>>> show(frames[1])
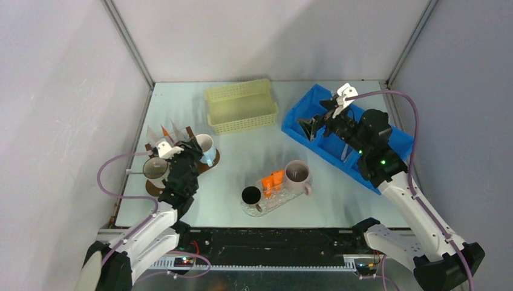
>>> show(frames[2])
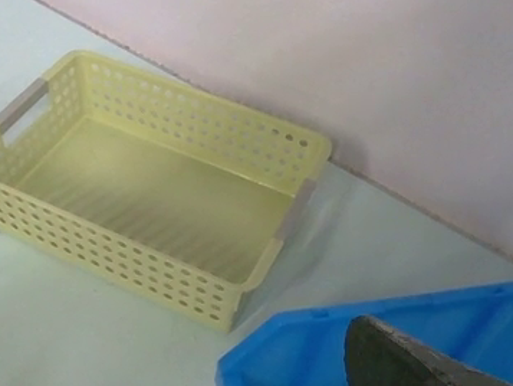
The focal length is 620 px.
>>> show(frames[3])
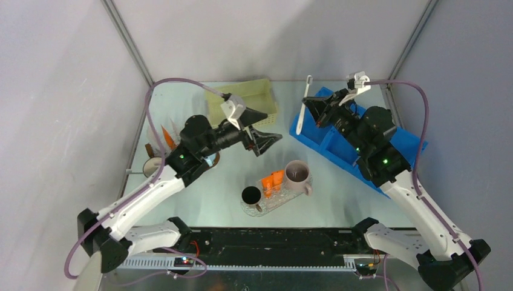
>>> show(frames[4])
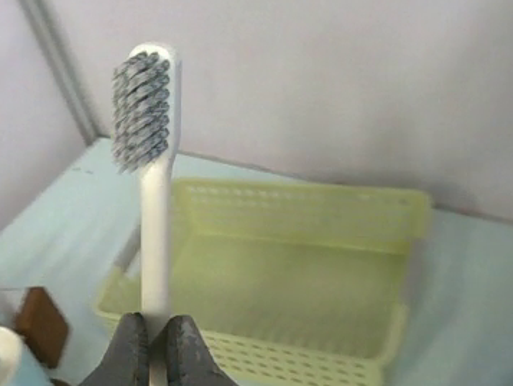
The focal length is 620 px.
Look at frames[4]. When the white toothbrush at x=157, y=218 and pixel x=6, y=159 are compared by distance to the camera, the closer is the white toothbrush at x=157, y=218.
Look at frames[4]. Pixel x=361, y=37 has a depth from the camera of 66.7 cm.
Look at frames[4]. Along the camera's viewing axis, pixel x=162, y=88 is 11.6 cm out.
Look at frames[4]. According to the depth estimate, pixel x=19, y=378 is 48.8 cm from the camera.
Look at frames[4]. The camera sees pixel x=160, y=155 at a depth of 12.2 cm.
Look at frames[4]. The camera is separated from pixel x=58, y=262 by 78.7 cm.
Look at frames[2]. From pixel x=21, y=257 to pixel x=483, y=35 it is 45.4 cm.
